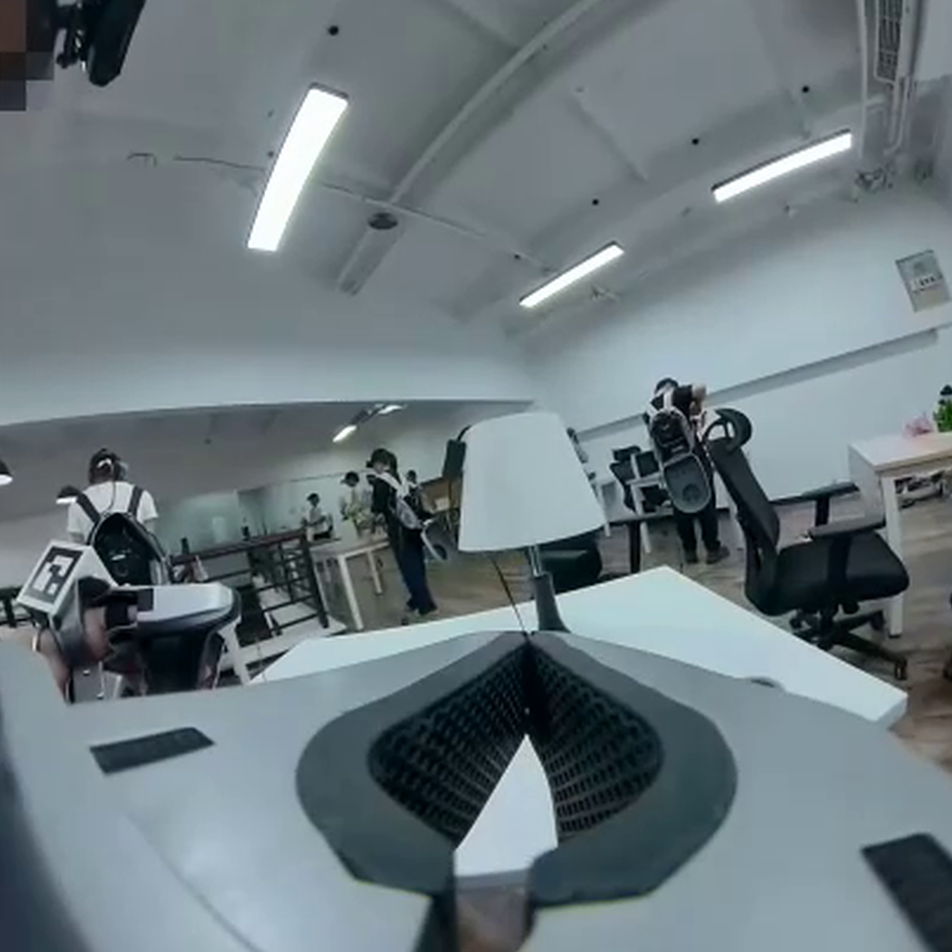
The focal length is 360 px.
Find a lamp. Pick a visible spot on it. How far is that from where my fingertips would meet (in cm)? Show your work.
Where the fingertips would meet: pixel (505, 624), depth ≈ 10.7 cm
Lamp: pixel (527, 490), depth ≈ 44.7 cm
Ahead = object depth - fingertip depth = 44.7 - 10.7 = 34.0 cm
Right of the fingertips ≈ 0.8 cm
Down from the fingertips ≈ -1.0 cm
Distance = sqrt(ahead^2 + right^2 + down^2) = sqrt(34.0^2 + 0.8^2 + (-1.0)^2) = 34.0 cm
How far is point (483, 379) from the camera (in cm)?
473.8
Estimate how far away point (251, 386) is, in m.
2.738
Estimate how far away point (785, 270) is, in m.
3.053
